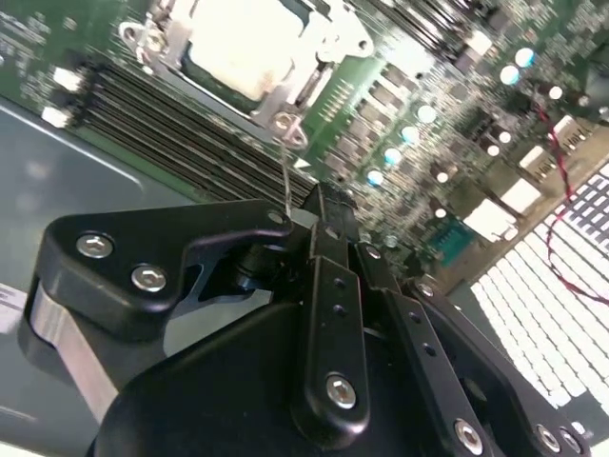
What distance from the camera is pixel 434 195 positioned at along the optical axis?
0.217 m

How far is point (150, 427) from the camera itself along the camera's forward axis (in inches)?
2.00

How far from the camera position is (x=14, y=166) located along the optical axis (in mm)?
192

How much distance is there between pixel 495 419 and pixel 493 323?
0.351 feet

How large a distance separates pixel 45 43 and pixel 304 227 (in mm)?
160

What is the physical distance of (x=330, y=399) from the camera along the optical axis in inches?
2.37

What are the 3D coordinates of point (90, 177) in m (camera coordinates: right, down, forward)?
(-0.111, -0.026, 0.197)

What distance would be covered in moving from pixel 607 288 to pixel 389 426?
127 mm

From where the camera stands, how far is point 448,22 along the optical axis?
0.170 metres

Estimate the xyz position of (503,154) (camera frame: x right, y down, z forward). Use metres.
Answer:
(0.108, -0.039, 0.201)

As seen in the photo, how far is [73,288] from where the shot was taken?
65mm

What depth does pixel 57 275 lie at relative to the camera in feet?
0.214

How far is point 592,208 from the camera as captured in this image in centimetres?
16.4

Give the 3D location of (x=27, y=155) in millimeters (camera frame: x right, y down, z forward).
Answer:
(-141, -36, 190)

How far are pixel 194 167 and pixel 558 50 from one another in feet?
0.625

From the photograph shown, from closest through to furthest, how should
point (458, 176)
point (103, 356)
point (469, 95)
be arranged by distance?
point (103, 356) < point (469, 95) < point (458, 176)

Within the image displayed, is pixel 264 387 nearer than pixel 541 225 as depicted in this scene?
Yes

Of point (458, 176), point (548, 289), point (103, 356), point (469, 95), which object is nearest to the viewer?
point (103, 356)

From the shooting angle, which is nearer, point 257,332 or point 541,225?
point 257,332

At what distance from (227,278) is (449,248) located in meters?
0.161

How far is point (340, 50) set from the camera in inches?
6.92

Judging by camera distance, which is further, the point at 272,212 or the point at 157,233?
the point at 272,212

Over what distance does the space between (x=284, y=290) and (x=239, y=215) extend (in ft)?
0.082
